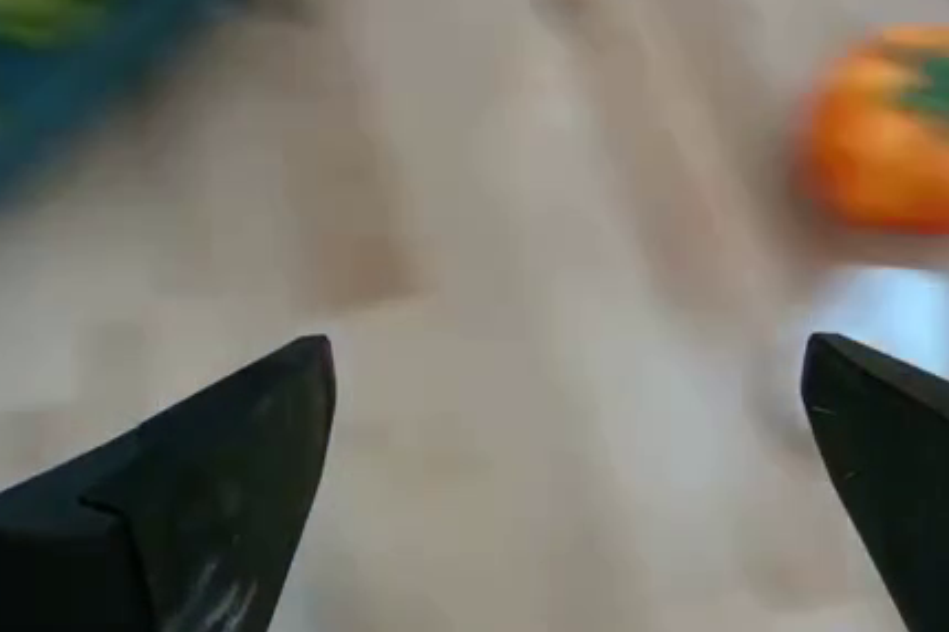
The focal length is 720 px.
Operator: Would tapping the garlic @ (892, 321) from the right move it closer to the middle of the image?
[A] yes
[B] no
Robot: A
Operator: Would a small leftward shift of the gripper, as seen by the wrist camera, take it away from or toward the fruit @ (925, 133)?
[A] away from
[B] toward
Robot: A
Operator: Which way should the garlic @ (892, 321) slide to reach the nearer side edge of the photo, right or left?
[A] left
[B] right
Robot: B
